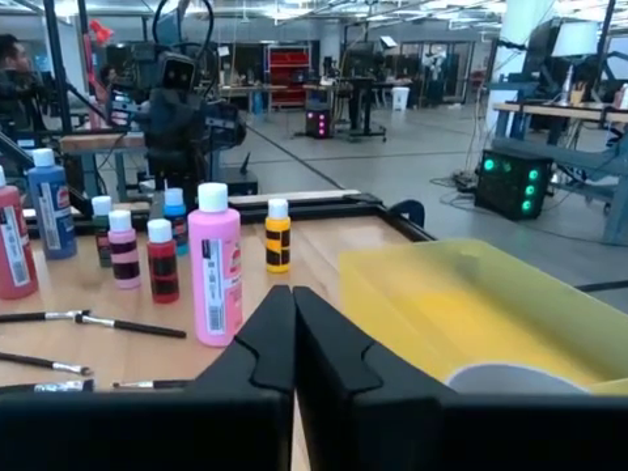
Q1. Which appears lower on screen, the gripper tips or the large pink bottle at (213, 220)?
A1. In the photo, the gripper tips appear lower than the large pink bottle at (213, 220).

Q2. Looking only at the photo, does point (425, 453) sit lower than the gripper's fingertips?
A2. Yes.

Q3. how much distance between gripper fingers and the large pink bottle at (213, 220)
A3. I estimate 11.2 in.

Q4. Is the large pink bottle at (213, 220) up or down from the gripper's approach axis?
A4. Move down.

